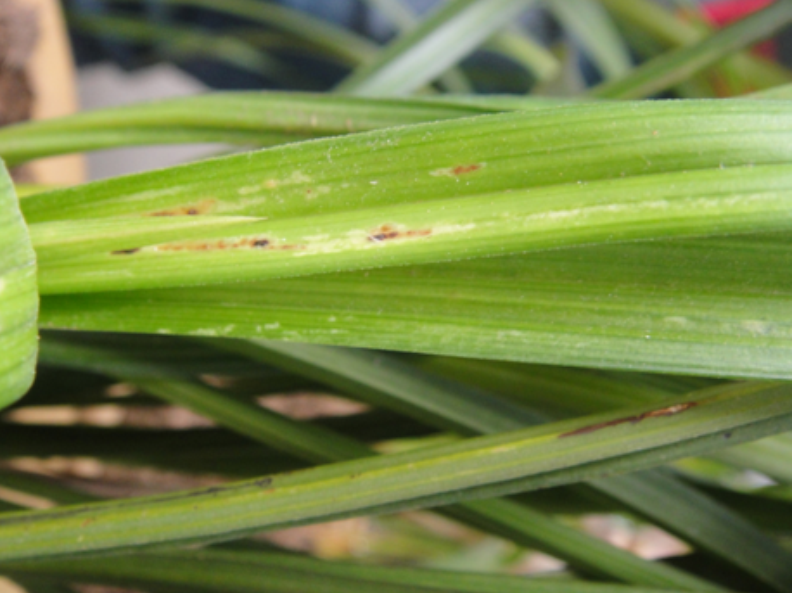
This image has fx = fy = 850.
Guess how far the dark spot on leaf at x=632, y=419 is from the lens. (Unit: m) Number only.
0.107
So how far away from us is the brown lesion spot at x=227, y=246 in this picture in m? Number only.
0.089
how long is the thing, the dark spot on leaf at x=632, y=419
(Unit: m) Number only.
0.018
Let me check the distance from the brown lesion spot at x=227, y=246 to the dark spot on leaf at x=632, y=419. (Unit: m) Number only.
0.057
